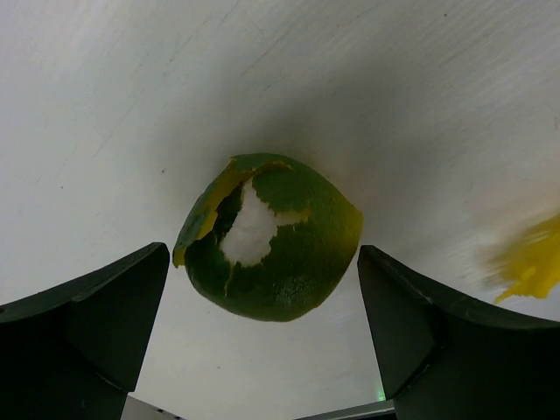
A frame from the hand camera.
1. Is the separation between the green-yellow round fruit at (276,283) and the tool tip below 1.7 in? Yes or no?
Yes
